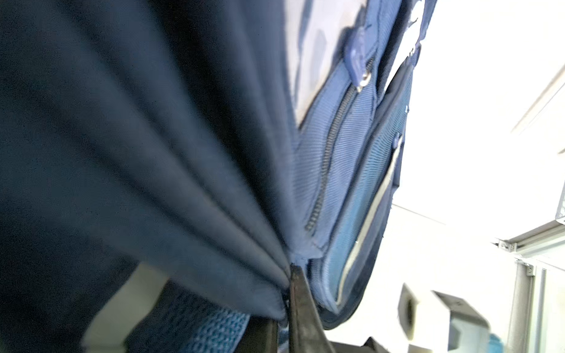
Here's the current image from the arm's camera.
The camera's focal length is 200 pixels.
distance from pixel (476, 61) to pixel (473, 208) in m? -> 0.46 metres
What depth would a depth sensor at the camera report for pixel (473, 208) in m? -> 0.59 metres
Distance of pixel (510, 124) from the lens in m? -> 0.35 metres
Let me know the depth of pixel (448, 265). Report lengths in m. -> 0.69 metres
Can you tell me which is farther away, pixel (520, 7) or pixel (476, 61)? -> Pixel (476, 61)
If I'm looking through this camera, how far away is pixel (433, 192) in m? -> 0.62 metres
